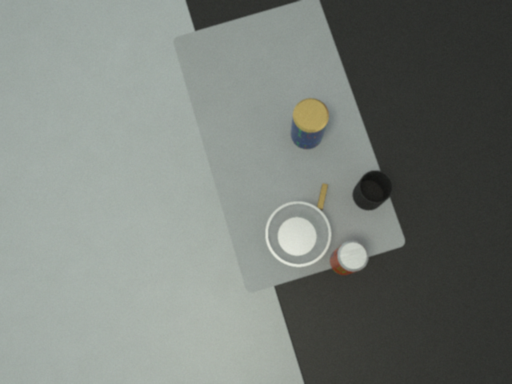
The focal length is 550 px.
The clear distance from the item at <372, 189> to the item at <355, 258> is 83 millimetres.
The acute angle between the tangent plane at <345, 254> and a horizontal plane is 0°.
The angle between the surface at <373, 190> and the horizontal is 0°.
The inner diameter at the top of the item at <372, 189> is 58 millimetres.
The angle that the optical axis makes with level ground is 79°.
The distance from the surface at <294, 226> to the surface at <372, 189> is 173 millimetres.
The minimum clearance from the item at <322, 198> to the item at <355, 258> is 80 millimetres.
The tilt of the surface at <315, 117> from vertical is 90°.
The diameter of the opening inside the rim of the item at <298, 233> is 114 millimetres.
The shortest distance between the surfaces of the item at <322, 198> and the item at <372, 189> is 51 millimetres.
